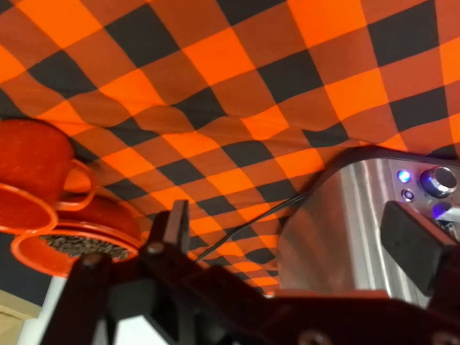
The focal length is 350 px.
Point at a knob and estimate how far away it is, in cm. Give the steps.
Pixel: (438, 178)
Edges: (432, 167), (445, 196)
Size in pixels = sqrt((445 - 432)^2 + (196 - 167)^2) = 32 px
True size ≈ 2.7 cm
Distance from the camera = focal length * true size / size in pixels = 350 * 2.7 / 32 = 29.5 cm
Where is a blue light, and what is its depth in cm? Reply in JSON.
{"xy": [403, 175], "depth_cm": 30.5}
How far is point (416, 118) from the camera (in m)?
0.296
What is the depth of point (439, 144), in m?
0.319
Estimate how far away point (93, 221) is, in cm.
39.0
